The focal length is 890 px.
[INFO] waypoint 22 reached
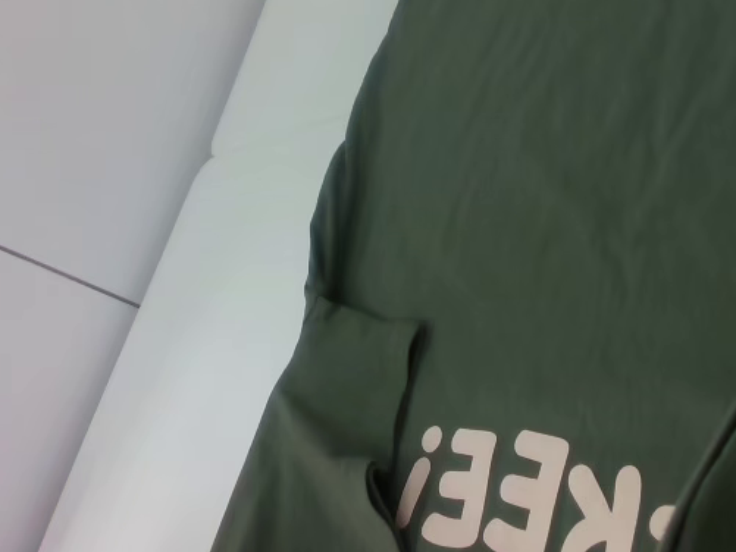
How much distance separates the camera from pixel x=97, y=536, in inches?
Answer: 28.2
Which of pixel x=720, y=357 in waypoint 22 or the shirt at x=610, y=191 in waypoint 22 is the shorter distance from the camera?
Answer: pixel x=720, y=357 in waypoint 22
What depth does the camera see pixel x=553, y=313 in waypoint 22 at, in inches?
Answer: 16.0
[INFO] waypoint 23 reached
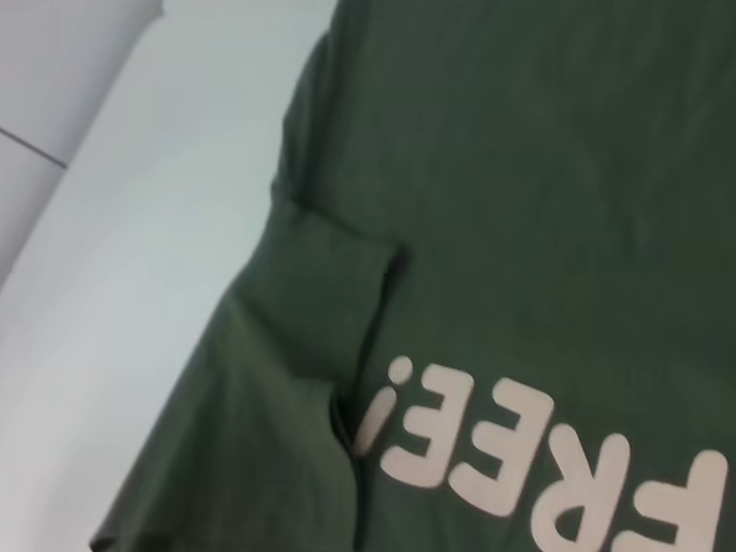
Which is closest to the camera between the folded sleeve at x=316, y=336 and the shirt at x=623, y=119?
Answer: shirt
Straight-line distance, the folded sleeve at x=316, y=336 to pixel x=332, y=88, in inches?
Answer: 6.8
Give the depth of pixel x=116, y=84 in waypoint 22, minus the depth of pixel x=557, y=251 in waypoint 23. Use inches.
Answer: 18.9
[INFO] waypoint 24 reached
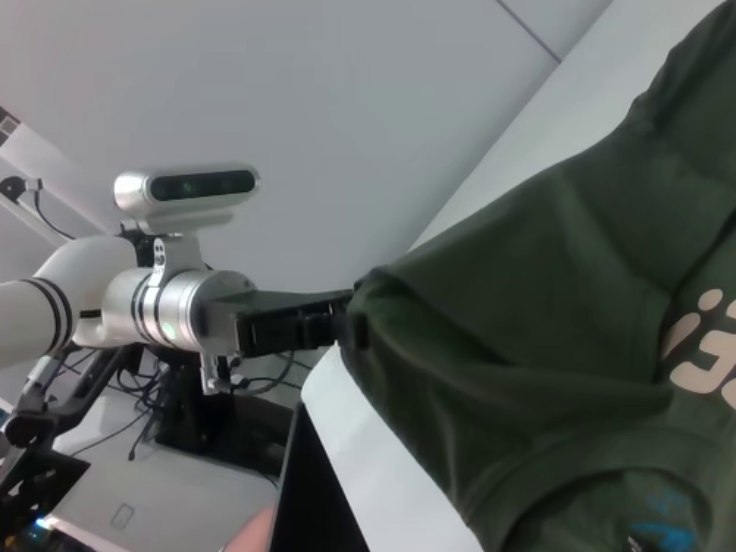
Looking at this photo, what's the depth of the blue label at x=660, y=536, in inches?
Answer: 14.2
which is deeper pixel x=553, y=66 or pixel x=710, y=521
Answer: pixel x=553, y=66
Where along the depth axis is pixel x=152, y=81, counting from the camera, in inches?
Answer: 34.3
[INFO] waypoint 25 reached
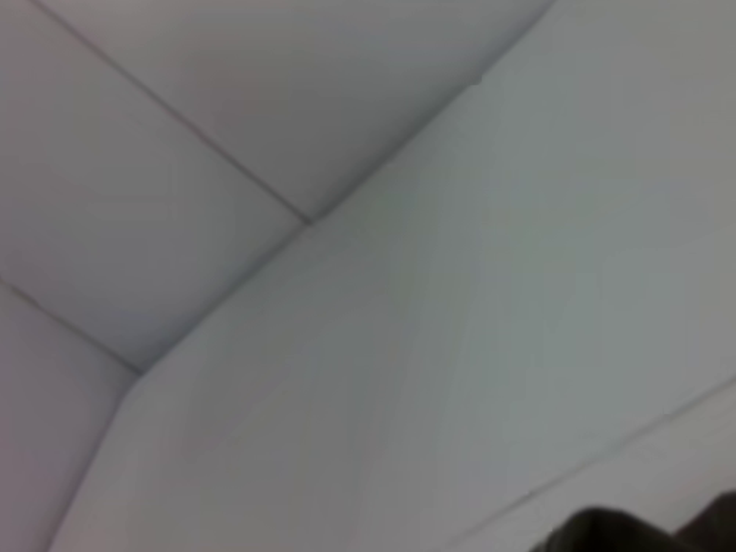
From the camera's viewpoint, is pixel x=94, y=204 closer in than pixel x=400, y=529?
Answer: No.
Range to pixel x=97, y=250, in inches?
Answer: 44.7
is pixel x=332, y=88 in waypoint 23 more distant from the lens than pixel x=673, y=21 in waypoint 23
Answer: Yes.
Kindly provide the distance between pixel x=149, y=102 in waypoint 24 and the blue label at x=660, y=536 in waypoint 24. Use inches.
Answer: 26.4
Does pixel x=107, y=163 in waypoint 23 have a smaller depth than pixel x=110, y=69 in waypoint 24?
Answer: Yes.
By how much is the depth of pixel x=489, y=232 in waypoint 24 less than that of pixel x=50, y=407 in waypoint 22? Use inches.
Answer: 14.6
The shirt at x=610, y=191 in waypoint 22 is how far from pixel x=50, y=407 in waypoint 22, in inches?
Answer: 23.9
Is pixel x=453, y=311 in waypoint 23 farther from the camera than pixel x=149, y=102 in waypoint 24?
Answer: No.
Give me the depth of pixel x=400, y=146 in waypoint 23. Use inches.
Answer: 19.4
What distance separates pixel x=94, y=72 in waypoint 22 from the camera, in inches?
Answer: 33.8
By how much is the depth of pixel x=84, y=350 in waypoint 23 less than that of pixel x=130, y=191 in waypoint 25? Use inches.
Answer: 16.9
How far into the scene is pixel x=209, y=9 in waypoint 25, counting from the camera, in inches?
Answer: 36.3
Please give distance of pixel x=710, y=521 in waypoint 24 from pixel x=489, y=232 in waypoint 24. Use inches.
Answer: 7.1
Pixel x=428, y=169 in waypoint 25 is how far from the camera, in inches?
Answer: 33.3
